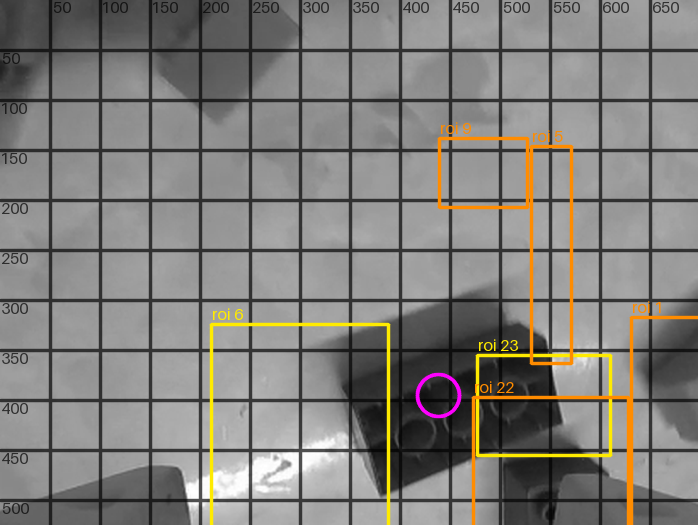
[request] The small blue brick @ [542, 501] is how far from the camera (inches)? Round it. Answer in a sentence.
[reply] In this image, the depth of the small blue brick @ [542, 501] is roughly 9 inches.
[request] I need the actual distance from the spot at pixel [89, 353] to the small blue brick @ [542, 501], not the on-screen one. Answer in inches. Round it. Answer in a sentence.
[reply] The Euclidean distance from the spot at pixel [89, 353] to the small blue brick @ [542, 501] measures 6 inches.
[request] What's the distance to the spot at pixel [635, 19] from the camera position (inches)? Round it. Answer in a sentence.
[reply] The estimated depth of the spot at pixel [635, 19] from the camera is 9 inches.
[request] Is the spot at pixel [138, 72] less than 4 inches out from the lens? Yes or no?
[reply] no
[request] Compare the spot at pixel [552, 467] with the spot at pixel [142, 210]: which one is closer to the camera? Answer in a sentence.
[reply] Between the spot at pixel [552, 467] and the spot at pixel [142, 210], the one that comes first in depth is the spot at pixel [142, 210].
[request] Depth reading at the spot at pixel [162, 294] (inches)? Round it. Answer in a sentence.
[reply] The spot at pixel [162, 294] lies at roughly 8 inches from the camera.
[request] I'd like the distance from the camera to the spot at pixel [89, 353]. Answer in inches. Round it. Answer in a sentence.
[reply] The z-distance from the camera to the spot at pixel [89, 353] is 8 inches.
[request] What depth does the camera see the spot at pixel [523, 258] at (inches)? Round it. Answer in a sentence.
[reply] Measured from the camera, the spot at pixel [523, 258] is 9 inches away.
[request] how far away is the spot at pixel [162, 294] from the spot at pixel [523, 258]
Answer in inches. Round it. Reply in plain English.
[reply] Straight-line distance, the spot at pixel [523, 258] to the spot at pixel [162, 294]: 5 inches.
